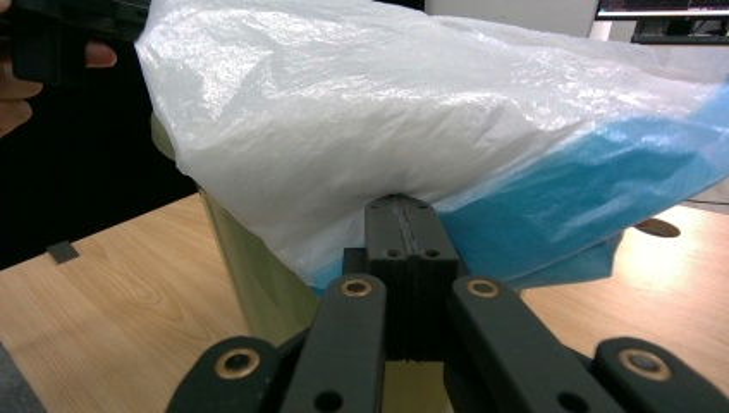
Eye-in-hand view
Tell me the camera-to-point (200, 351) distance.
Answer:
291 mm
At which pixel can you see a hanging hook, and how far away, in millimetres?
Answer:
not in the image
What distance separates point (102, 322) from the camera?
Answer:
321 mm
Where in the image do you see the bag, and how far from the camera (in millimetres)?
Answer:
(404, 110), 95 mm
